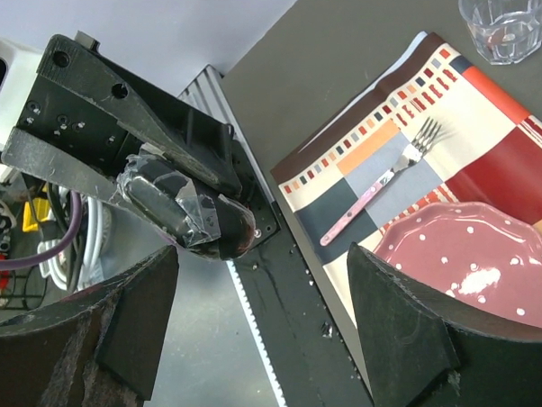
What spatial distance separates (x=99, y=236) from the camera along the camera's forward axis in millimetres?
742

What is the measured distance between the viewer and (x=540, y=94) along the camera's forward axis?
1.261ft

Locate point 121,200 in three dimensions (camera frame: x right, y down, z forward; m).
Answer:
(-0.073, -0.002, 0.173)

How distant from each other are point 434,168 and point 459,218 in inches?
2.79

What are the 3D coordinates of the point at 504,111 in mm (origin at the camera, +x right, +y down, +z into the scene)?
(263, -104, 392)

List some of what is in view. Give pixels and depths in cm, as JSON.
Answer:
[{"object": "patterned placemat", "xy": [487, 122], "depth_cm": 40.3}, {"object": "pink-handled fork", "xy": [369, 195], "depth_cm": 46.6}, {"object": "pink dotted plate", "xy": [470, 257], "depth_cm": 38.2}]

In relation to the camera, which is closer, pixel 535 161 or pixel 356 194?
pixel 535 161

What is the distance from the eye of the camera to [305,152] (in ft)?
1.807

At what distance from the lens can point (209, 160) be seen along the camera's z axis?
0.562 ft

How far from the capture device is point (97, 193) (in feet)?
0.590

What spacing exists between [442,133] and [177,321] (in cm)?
52.0

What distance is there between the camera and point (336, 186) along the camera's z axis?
0.507 metres

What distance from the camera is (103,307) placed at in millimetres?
82

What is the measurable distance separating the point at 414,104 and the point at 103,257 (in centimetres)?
72.4

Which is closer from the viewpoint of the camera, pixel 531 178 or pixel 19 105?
pixel 19 105

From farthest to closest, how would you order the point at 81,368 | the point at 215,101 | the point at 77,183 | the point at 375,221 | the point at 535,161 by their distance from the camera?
1. the point at 215,101
2. the point at 375,221
3. the point at 535,161
4. the point at 77,183
5. the point at 81,368

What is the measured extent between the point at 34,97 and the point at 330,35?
1.623 feet

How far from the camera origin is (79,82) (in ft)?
0.579
